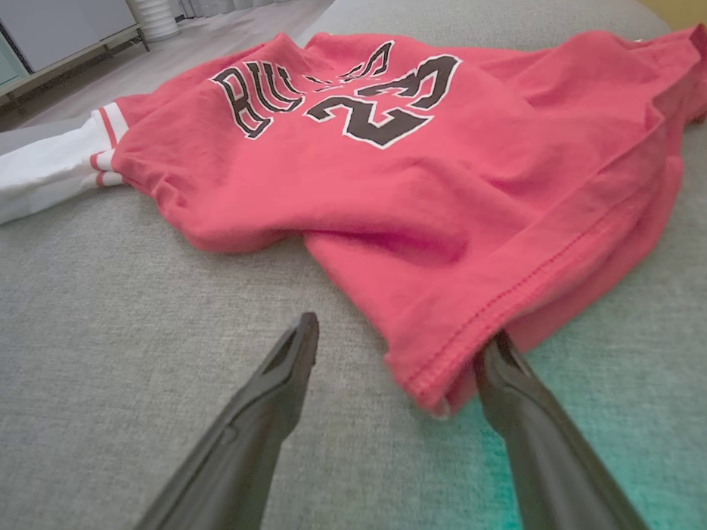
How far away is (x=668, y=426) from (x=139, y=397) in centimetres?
15.4

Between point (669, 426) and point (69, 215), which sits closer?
point (669, 426)

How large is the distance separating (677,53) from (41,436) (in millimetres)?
317

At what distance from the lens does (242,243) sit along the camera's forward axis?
151 mm

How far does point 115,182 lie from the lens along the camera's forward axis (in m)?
0.219

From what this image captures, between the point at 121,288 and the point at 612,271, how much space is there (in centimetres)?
18.4

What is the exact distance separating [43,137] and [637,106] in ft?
1.463

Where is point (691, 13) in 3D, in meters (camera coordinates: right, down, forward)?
(0.434, -0.327, 0.446)

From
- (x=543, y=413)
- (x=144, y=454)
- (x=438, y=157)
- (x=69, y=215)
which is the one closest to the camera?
(x=543, y=413)

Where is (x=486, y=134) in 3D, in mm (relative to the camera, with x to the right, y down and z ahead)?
(57, -56, 161)

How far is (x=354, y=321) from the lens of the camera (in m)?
0.125

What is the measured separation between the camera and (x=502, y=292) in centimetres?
9.4

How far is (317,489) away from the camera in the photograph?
0.093m

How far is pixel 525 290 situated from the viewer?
0.306 feet

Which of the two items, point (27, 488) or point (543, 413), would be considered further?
point (27, 488)

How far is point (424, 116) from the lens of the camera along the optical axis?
21.4cm

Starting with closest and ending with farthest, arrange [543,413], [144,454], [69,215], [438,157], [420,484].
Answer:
[543,413], [420,484], [144,454], [438,157], [69,215]

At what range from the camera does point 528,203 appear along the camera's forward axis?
0.417 feet

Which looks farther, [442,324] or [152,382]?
[152,382]

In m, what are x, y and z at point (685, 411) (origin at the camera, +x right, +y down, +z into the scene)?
(0.087, 0.038, 0.086)

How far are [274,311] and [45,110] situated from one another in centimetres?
253.2

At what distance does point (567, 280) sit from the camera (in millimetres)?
97
